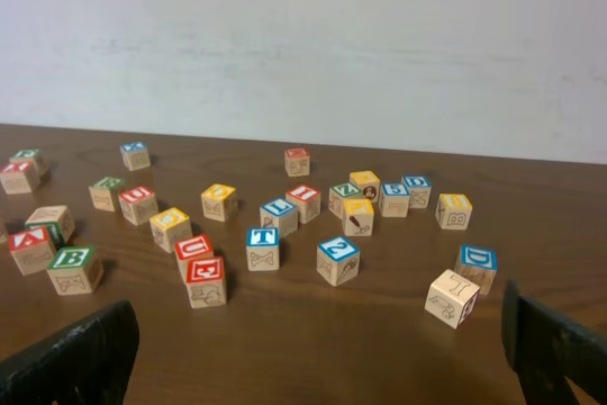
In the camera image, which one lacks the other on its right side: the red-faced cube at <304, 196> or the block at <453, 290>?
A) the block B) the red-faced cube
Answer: A
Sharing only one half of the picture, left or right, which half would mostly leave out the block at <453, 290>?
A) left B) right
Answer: A
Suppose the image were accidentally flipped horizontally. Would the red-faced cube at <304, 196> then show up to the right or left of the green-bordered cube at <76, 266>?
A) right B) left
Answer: B
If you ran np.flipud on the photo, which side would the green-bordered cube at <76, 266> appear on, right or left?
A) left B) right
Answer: A
